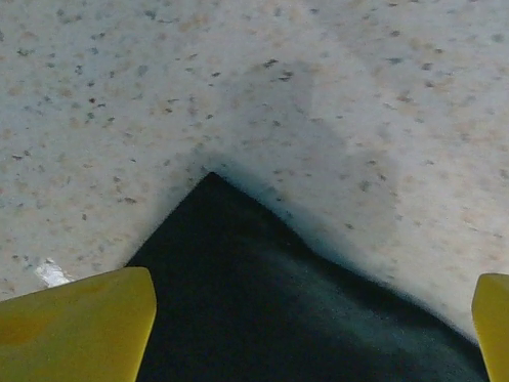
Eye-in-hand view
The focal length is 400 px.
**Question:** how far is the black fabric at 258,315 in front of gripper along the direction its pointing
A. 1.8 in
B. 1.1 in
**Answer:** B.

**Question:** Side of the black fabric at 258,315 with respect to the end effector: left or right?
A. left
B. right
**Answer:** A.

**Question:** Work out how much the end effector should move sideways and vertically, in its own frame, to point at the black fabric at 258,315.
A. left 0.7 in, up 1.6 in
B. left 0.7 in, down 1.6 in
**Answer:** B.

